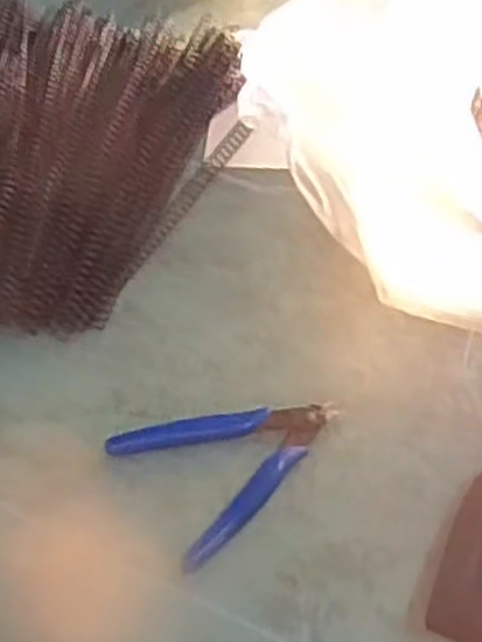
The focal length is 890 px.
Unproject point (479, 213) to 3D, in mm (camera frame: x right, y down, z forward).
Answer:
(127, -56, 490)

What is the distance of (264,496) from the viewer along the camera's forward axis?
451 mm

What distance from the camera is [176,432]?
18.70 inches

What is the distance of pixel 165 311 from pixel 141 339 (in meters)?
0.025

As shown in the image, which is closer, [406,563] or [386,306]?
[406,563]

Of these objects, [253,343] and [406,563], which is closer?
[406,563]

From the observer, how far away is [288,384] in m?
0.508

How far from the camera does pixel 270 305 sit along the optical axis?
0.549 metres

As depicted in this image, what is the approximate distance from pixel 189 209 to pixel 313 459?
8.13 inches

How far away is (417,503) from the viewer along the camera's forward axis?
45.2 centimetres

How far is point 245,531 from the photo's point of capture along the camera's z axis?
1.442ft

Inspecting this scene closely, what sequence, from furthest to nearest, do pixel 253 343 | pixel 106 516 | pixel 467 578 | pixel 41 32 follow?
1. pixel 41 32
2. pixel 253 343
3. pixel 106 516
4. pixel 467 578

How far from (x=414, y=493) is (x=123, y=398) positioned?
0.171 m

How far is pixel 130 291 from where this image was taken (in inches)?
21.68

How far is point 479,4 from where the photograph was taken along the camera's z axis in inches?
24.71

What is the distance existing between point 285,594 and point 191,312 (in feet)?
0.632

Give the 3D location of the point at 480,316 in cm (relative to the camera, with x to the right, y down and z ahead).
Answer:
(13.4, -0.1, 50.7)

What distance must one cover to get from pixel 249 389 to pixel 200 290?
82mm

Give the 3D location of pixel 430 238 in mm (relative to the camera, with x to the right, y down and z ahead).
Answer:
(105, -44, 510)

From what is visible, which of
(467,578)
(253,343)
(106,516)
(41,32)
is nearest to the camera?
(467,578)

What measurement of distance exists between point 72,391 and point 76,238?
99 mm

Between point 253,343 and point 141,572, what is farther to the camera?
point 253,343

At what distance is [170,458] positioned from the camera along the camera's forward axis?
18.70 inches
